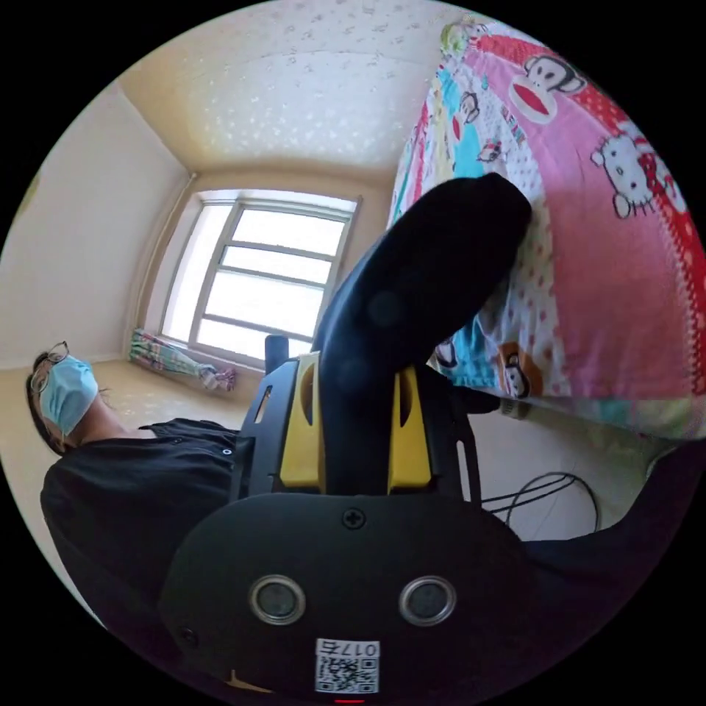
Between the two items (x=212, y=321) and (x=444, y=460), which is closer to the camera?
(x=444, y=460)

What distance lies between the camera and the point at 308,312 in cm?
192.3

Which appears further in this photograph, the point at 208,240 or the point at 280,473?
the point at 208,240

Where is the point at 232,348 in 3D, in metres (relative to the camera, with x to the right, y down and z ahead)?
(-1.225, -0.114, 1.852)

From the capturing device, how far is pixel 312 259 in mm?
1901

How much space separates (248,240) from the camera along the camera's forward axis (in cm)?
183.9

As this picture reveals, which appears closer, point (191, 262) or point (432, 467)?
point (432, 467)

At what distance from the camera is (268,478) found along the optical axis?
58 mm

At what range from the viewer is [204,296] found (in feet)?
5.88

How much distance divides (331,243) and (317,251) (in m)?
0.16

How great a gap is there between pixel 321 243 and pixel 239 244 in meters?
0.91

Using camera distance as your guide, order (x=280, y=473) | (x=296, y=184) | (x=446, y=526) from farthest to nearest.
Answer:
(x=296, y=184), (x=280, y=473), (x=446, y=526)

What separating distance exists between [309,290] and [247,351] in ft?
2.85

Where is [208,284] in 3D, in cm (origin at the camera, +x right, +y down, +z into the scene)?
(-157.4, -81.0, 179.7)

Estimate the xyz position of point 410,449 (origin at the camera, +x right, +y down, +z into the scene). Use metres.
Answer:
(0.020, 0.032, 0.068)

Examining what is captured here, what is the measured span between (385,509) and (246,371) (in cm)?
195.6

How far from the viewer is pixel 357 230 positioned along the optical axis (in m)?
1.68

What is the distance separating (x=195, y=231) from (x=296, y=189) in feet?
4.48

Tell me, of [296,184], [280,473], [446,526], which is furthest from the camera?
[296,184]

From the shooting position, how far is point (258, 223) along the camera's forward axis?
184.0 cm

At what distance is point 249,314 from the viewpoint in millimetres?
1870

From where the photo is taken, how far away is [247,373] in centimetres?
173.0

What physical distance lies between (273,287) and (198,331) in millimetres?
937
